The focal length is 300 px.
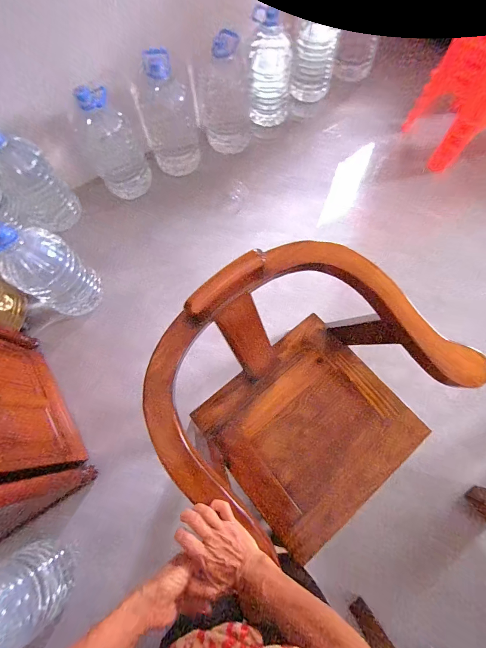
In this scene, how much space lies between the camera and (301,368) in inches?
33.71

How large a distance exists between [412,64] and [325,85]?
1.782ft

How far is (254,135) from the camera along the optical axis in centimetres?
175.4

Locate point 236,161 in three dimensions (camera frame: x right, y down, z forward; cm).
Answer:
(-4.2, -98.0, 179.8)

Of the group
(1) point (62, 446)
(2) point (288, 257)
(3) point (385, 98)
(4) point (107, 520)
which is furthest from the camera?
(3) point (385, 98)

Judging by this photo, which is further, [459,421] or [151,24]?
[151,24]

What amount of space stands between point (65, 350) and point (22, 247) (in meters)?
0.515

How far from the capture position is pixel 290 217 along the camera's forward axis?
7.046 feet

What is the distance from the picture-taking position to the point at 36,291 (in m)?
1.171

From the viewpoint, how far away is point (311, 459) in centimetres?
78.3

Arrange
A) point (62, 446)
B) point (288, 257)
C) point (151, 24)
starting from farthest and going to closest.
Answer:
1. point (151, 24)
2. point (62, 446)
3. point (288, 257)

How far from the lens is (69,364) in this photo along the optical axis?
1361 mm

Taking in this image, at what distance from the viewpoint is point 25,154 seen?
1.204 meters

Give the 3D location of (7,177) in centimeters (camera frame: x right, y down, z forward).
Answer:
(-96.2, -59.9, 121.6)

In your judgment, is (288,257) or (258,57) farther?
(258,57)

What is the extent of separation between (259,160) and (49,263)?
1.360 m

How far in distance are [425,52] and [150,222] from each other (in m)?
1.823

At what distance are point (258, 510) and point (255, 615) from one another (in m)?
0.354

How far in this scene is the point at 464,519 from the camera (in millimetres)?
1061

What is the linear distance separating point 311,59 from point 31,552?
8.072ft

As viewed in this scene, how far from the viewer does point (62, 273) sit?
1125 millimetres

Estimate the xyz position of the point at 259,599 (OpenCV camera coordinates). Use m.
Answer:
(0.022, 0.367, 0.397)

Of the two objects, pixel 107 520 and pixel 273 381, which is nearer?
pixel 273 381
